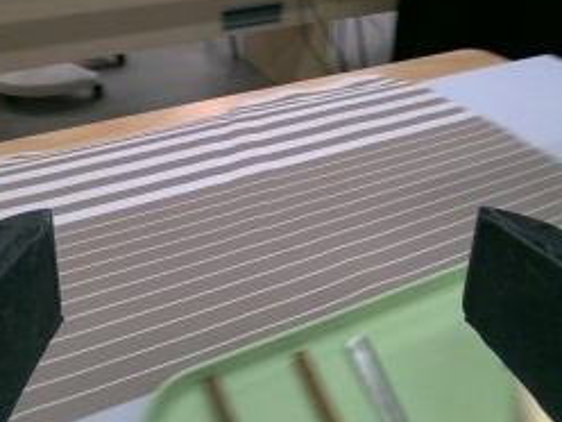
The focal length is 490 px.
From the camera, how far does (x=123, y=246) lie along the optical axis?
31.6 centimetres

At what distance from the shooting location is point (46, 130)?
5.199ft

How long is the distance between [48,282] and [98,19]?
4.586 ft

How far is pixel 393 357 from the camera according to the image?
264 millimetres

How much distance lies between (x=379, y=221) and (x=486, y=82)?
0.973ft

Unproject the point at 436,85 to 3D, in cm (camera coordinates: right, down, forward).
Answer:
(16.4, -13.6, 55.5)

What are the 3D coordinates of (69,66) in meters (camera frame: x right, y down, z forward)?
(-0.795, -0.541, 1.742)

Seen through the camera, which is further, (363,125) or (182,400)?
(363,125)

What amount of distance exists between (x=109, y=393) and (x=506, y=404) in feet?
0.620

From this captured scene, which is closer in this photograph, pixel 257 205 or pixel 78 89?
pixel 257 205

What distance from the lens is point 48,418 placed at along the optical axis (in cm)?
21.8

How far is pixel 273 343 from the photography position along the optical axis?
25.3 centimetres

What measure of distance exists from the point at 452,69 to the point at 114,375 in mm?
564

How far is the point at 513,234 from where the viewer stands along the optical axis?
0.089 m

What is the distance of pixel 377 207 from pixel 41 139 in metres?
0.326

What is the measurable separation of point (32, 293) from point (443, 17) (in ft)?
5.068

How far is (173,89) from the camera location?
1893 millimetres

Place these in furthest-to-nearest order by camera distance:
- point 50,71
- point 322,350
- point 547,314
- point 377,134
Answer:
point 50,71
point 377,134
point 322,350
point 547,314

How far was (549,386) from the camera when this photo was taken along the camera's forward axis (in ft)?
0.274

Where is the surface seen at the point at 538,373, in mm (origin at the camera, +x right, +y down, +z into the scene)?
(41, 26, 85)

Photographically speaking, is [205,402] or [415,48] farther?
[415,48]

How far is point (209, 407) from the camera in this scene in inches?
9.03

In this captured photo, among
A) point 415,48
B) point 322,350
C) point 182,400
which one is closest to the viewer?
point 182,400
